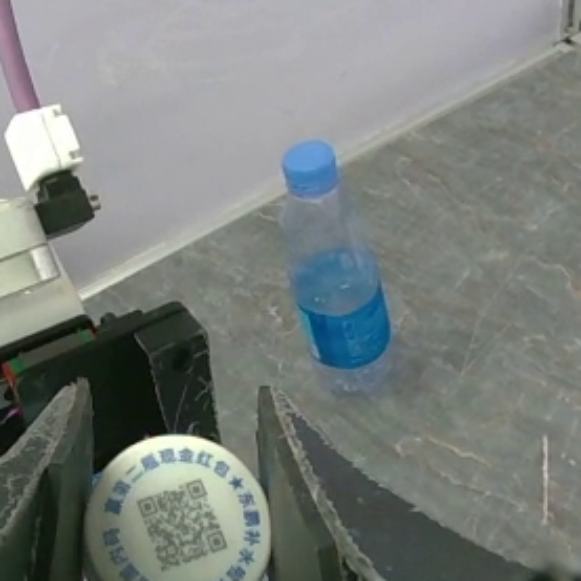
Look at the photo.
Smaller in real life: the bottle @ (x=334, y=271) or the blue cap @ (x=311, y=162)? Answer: The blue cap
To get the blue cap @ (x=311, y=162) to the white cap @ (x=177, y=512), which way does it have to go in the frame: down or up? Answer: Down
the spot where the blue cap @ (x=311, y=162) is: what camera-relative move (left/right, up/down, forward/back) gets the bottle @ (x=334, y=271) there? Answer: 0.022 m left; 0.064 m up; 0.049 m back
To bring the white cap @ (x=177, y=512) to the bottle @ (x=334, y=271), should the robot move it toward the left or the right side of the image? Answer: Right
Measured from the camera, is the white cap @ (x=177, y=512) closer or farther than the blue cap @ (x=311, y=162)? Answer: Closer
